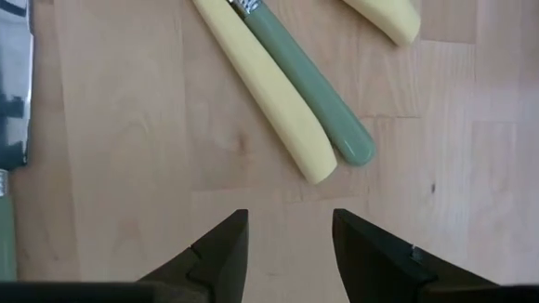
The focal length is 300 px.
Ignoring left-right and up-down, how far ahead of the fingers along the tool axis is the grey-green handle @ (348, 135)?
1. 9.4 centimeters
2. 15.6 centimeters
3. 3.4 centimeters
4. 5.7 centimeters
4
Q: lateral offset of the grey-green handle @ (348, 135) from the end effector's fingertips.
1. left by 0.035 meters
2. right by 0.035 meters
2
